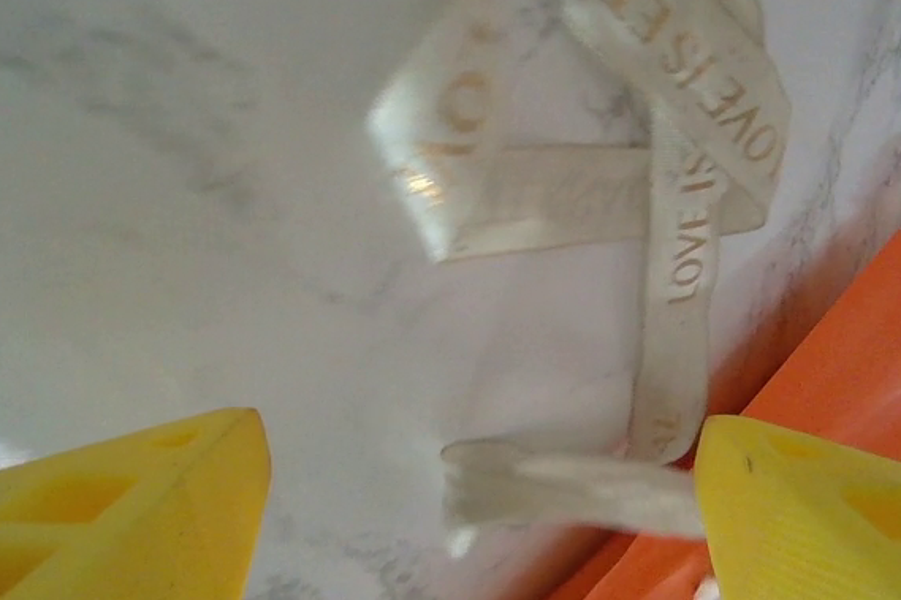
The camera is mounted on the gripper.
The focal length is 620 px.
Left/right direction to push the paper @ (868, 350) to the ribbon @ (686, 216): left.
In image terms, the vertical direction the ribbon @ (686, 216) must move to reach the paper @ (868, 350) is down.
